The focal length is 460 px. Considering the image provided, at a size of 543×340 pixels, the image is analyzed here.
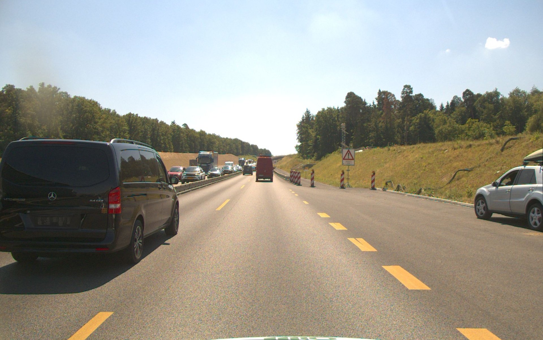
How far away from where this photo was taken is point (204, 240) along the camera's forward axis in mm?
9778

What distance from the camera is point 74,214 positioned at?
5605 mm

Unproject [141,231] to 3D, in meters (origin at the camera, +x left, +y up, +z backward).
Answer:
(2.22, -1.01, -7.52)

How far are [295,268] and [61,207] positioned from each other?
3.48 m

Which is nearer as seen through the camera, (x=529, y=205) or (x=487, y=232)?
(x=487, y=232)

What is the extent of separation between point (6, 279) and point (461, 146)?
112ft

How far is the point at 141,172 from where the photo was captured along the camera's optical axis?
7.55 meters

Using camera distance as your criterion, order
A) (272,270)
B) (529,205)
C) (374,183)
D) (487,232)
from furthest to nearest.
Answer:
(374,183)
(529,205)
(487,232)
(272,270)

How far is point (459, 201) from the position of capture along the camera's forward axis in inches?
899

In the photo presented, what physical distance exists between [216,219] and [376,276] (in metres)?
7.90

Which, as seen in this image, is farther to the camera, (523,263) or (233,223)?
(233,223)

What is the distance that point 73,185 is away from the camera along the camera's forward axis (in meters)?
5.55

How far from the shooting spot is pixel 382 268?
23.4 ft

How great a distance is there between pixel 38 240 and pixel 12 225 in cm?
39

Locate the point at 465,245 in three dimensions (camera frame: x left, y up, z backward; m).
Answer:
(-3.96, -1.55, -9.51)

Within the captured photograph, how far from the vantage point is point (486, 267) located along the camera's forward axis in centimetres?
738

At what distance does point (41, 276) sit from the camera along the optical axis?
626cm

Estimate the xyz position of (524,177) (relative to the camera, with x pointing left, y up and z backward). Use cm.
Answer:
(-734, -28, -1350)

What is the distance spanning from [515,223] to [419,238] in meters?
5.18

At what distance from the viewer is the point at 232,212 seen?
1593 cm

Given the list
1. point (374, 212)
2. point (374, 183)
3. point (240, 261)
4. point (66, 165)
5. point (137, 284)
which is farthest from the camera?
point (374, 183)

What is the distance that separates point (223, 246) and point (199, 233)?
1.96 metres

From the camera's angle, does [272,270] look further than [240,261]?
No
